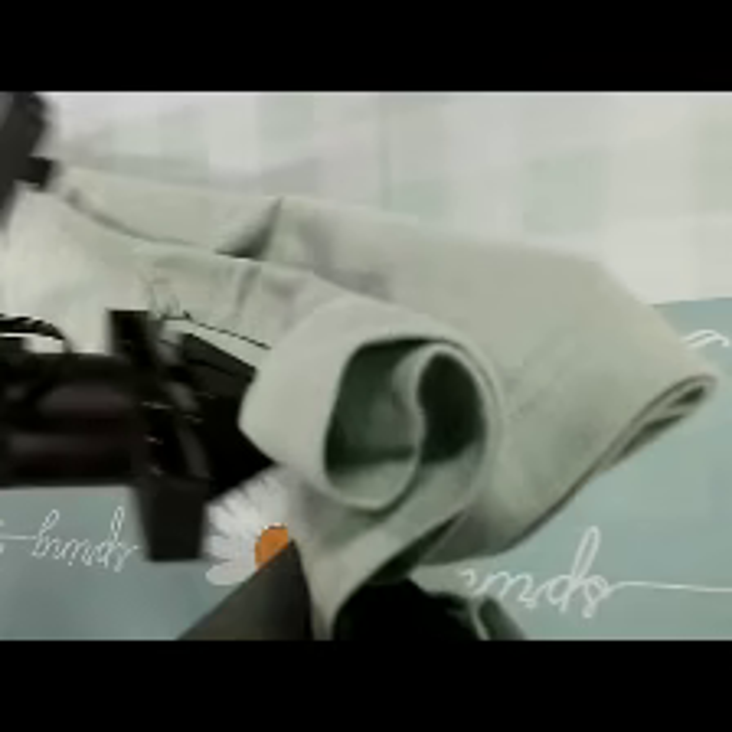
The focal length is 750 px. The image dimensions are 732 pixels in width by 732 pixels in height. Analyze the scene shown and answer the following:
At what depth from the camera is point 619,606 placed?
0.360 meters

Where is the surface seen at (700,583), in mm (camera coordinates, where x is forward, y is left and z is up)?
(343, -175, -80)

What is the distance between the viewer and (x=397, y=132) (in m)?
0.409

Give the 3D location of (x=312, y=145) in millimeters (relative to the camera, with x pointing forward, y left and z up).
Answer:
(435, 3, 152)

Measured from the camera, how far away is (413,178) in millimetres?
406

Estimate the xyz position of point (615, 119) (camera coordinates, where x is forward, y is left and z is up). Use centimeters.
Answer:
(35.6, -14.1, 13.6)

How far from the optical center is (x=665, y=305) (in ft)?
1.143

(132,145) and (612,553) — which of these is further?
(132,145)

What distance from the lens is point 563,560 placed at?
37.2 centimetres

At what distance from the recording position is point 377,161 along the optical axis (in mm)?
416

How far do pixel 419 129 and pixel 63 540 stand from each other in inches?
14.72

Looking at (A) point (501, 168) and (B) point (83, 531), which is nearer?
(A) point (501, 168)

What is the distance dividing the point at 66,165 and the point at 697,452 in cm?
44.3

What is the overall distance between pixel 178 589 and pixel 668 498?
1.002 feet

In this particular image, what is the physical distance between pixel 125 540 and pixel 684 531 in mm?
349

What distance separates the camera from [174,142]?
0.485 m

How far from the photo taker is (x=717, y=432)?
0.339 meters

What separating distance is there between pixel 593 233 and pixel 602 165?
32mm

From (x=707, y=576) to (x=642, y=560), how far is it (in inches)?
1.08

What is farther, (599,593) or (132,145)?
(132,145)

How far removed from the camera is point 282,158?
44.6 centimetres
